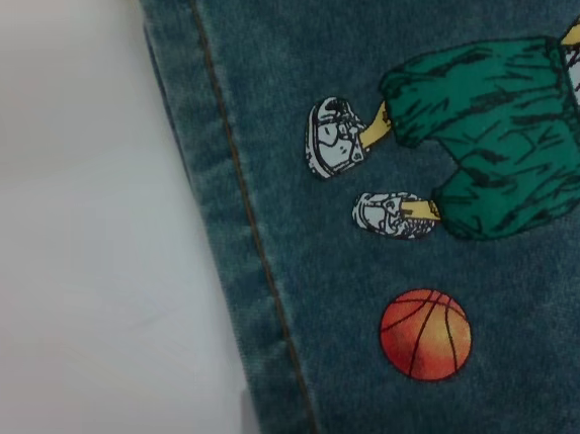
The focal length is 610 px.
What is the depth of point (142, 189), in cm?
20.0
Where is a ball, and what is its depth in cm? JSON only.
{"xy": [425, 335], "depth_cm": 19.0}
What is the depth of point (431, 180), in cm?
19.1
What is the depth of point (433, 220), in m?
0.192
